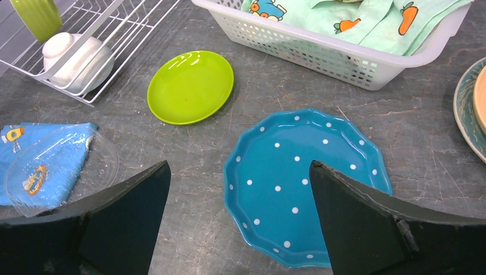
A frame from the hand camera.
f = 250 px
A person stands in front of the camera, facing it. Which of their hands, left or right, is farther from the white bowl @ (61, 41)? Return JSON. -> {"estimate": "left"}
Scanning sideways across the image, starting from which edge, right or left, would the white bowl @ (61, 41) turn up later? Return JSON. -> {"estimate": "right"}
